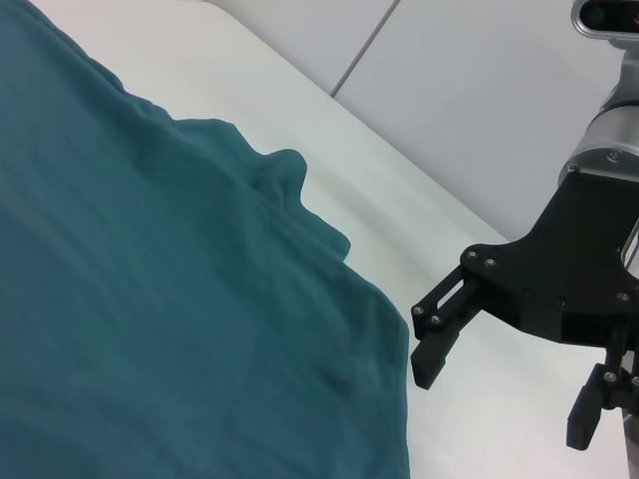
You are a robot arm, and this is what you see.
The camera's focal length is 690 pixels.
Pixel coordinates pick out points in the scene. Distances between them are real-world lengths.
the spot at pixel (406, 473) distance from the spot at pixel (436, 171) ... 49.6cm
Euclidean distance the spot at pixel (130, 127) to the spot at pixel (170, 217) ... 8.1cm
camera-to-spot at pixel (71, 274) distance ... 32.4cm
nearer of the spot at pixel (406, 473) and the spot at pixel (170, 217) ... The spot at pixel (406, 473)
